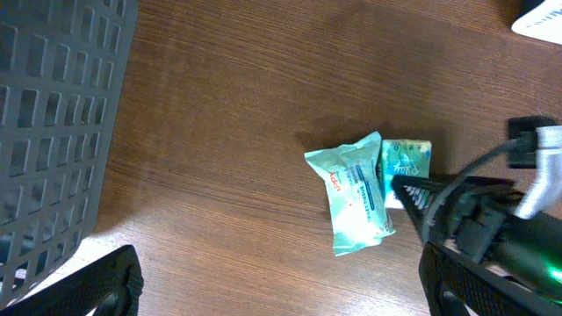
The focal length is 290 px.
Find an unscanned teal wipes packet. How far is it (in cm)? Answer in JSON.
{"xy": [344, 165], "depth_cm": 30.7}
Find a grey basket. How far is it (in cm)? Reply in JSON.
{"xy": [65, 36], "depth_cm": 22.1}
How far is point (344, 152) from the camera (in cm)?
32.1
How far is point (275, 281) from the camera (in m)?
0.36
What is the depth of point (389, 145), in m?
0.31
